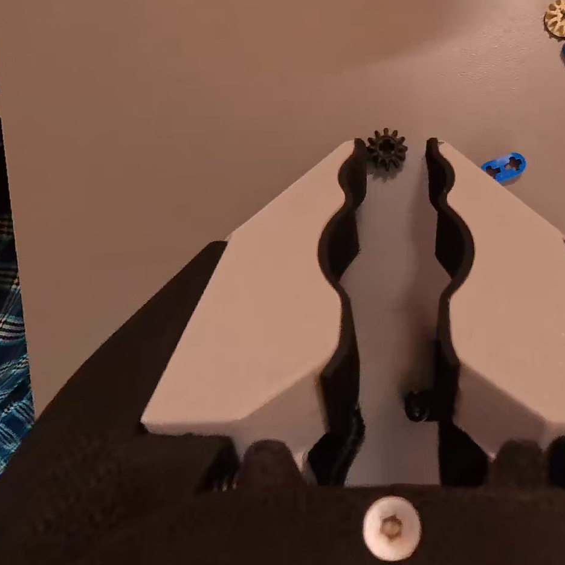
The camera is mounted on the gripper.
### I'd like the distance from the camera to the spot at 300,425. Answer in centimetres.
Looks like 7.5 centimetres.

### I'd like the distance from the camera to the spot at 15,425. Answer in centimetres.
Looks like 32.7 centimetres.

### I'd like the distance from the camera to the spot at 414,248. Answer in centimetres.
Looks like 15.2 centimetres.

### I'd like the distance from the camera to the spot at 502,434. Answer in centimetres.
Looks like 6.8 centimetres.

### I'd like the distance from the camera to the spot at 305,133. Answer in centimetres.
Looks like 15.8 centimetres.

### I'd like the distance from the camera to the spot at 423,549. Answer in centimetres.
Looks like 5.2 centimetres.

